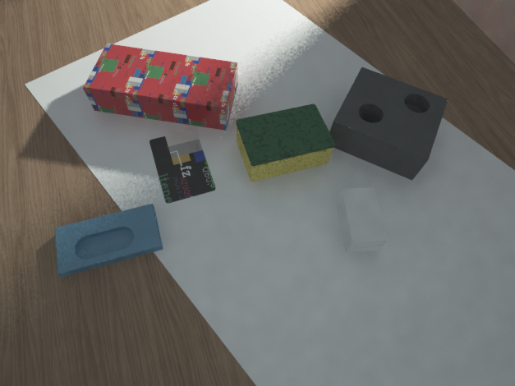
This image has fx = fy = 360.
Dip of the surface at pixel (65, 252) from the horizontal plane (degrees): 0
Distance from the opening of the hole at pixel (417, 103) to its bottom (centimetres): 1.6
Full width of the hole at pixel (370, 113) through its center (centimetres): 2.8
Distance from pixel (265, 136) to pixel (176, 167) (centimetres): 10.4
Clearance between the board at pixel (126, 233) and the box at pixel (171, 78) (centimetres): 11.2
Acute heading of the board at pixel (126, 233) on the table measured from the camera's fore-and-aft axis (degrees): 68
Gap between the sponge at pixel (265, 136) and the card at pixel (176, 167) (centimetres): 3.8
